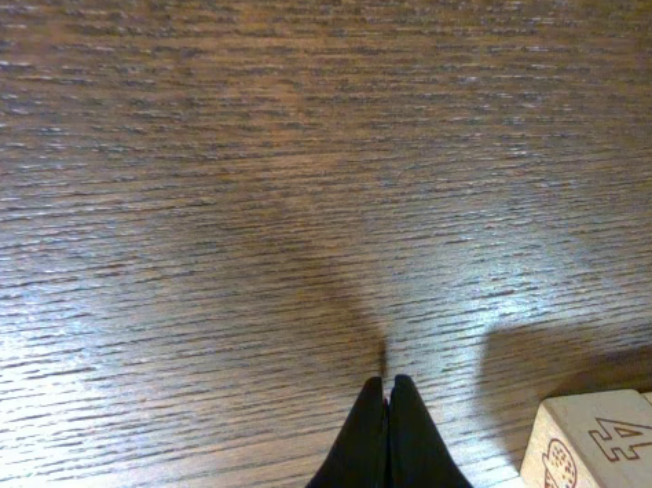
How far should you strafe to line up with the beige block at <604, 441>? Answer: About 4.9 cm to the right.
